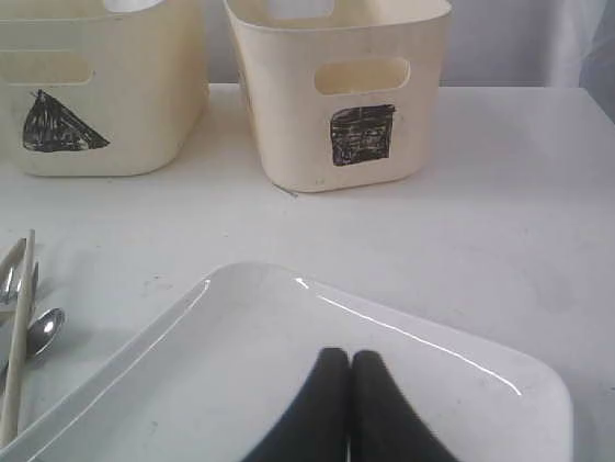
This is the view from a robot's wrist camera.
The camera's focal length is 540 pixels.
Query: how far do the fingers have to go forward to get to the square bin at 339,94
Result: 35.3 centimeters.
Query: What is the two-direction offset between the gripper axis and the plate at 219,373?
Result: 8.0 centimeters left; 12.1 centimeters down.
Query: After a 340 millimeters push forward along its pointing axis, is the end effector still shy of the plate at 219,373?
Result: No.
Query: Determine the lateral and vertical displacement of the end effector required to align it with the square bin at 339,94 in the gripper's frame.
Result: 0.6 centimeters left; 3.2 centimeters up.
